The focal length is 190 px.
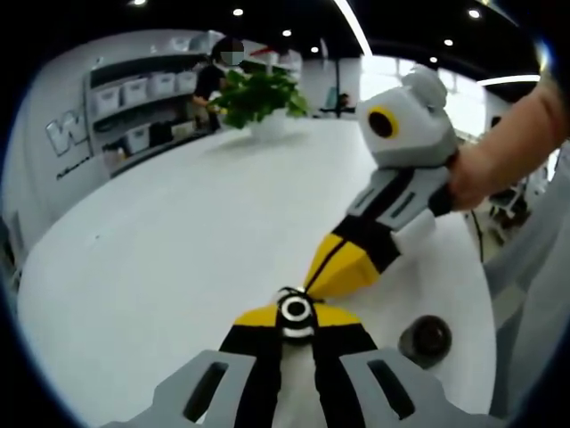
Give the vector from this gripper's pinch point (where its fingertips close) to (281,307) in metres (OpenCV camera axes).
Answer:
(-0.010, 0.001, 0.005)

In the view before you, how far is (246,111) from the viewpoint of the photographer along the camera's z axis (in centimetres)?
57.2

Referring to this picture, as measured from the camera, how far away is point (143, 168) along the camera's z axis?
58.7 centimetres

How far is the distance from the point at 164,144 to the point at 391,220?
2.14 meters

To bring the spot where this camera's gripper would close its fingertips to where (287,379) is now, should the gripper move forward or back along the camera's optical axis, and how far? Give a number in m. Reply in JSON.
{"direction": "back", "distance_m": 0.023}

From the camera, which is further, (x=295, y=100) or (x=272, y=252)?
(x=295, y=100)

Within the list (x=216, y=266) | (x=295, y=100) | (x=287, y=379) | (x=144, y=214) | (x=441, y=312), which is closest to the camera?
(x=287, y=379)

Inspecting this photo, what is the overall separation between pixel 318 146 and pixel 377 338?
1.828ft

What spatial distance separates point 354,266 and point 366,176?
0.965 ft

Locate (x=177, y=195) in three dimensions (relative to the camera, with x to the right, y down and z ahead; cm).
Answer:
(-22.7, -4.7, 32.7)

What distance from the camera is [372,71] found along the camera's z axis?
10.273ft

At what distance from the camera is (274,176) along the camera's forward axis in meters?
0.36

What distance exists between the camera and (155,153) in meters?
1.72

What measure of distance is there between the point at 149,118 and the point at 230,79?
1994 mm

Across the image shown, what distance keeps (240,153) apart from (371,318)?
0.55 meters

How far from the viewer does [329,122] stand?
3.914 feet

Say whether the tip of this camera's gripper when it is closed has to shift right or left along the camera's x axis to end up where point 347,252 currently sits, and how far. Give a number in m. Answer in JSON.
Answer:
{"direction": "right", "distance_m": 0.033}

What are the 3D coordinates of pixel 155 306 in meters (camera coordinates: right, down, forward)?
(-0.131, 0.083, 0.133)

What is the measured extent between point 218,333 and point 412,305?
0.16 metres

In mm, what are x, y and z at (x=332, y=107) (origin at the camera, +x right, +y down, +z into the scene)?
(401, -1107, 1615)

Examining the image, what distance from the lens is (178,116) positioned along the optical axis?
194.4 centimetres

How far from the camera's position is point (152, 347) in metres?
0.10

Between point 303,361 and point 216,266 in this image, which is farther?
point 216,266

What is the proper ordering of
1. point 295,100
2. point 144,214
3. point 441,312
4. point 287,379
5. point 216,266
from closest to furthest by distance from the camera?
point 287,379
point 441,312
point 216,266
point 144,214
point 295,100

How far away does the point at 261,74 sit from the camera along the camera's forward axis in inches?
20.23

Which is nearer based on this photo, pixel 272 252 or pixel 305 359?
pixel 305 359

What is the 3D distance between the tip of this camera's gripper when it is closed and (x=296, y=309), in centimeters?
0.7
